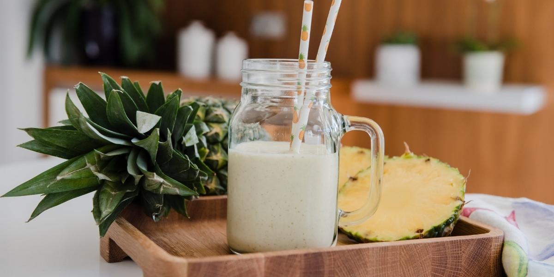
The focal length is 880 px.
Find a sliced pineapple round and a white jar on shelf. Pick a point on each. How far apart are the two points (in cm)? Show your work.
Sliced pineapple round: pixel (407, 200), depth ≈ 71.9 cm
White jar on shelf: pixel (195, 51), depth ≈ 216.4 cm
Gap in the image plane ≈ 40.8 cm
Depth gap = 216.4 − 71.9 = 144.5 cm
Straight-line distance = √(gap in the image plane² + depth gap²) = √(40.8² + 144.5²) = 150.1 cm
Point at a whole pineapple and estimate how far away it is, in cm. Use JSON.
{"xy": [213, 138], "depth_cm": 81.3}
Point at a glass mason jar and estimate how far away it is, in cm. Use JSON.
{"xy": [285, 173], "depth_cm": 65.6}
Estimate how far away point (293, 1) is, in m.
2.229
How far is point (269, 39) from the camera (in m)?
2.293
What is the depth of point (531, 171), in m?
1.812
